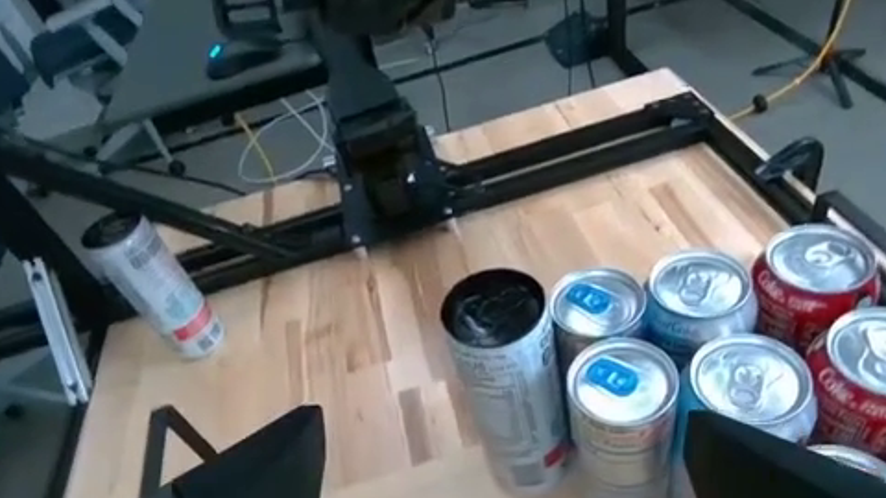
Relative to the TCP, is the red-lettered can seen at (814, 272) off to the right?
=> yes
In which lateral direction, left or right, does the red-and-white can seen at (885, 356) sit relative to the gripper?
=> Right, I think.
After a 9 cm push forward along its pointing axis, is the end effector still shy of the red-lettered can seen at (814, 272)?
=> yes
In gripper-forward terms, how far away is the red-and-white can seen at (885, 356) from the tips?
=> About 162 mm along the axis.
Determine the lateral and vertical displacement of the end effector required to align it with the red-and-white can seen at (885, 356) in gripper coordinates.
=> Move the gripper 188 mm to the right and 56 mm down.
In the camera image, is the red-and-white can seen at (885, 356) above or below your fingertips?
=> The red-and-white can seen at (885, 356) appears above the fingertips in the camera image.
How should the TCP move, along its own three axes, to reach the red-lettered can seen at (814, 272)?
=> Using the gripper's own axes, the move from the fingertips to the red-lettered can seen at (814, 272) is 179 mm to the right, 29 mm down and 217 mm forward.
